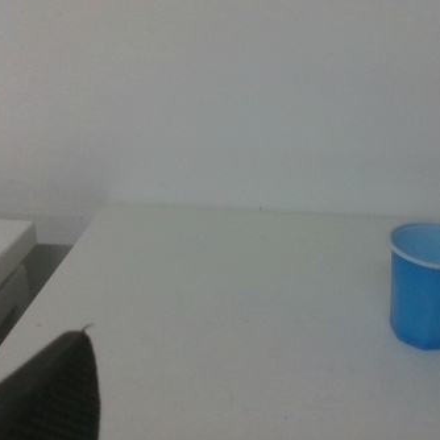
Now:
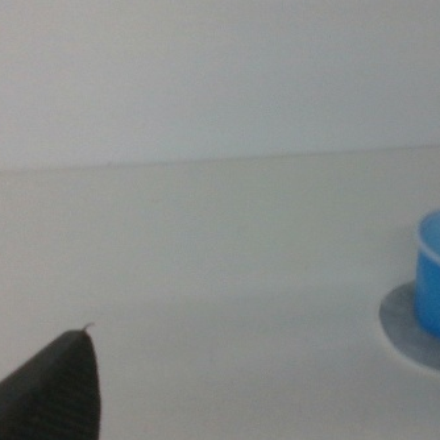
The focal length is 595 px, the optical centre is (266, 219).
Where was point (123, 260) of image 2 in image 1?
[270, 282]
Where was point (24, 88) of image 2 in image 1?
[201, 132]
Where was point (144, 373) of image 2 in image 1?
[287, 373]
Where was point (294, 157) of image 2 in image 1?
[436, 221]
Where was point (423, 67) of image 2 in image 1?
out of view
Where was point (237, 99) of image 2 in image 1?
[387, 159]
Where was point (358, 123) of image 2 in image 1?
out of view
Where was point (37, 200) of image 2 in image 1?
[196, 230]
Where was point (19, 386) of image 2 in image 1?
on the gripper
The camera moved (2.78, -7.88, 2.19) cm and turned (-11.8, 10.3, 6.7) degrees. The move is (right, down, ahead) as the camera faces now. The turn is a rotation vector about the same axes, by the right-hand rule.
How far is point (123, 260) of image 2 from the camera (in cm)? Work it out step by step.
In image 1: (270, 282)
Lens distortion: small
Corrected for the turn = (270, 282) rotated by (11.8, -10.3, -6.7) degrees = (162, 164)
Shift in y = 164 − 260 = -96 px
Pixels from centre = 164 − 219 = -55 px
Depth = (focal length × move down − pixels from centre × move ahead) / shift = (595 × (-7.88) − (-55) × 2.19) / (-96) = (-4688.6 − (-120.45)) / (-96) = -4568.15 / (-96) = 47.6 cm
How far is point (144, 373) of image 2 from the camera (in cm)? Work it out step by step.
In image 1: (287, 373)
Lens distortion: small
Corrected for the turn = (287, 373) rotated by (11.8, -10.3, -6.7) degrees = (191, 251)
Shift in y = 251 − 373 = -122 px
Pixels from centre = 251 − 219 = 32 px
Depth = (focal length × move down − pixels from centre × move ahead) / shift = (595 × (-7.88) − 32 × 2.19) / (-122) = (-4688.6 − 70.08) / (-122) = -4758.68 / (-122) = 39.0 cm
